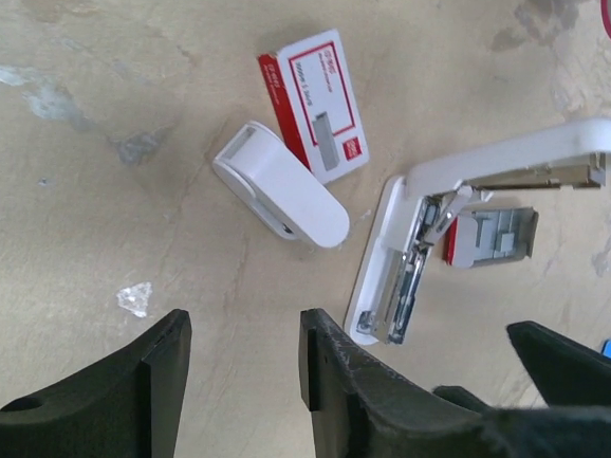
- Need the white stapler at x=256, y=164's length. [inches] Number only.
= 2.7
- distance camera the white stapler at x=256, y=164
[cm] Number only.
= 19.4
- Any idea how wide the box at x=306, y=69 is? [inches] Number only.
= 1.6
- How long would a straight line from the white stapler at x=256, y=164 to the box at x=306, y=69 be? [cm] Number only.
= 5.5
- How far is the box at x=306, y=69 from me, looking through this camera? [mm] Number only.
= 211
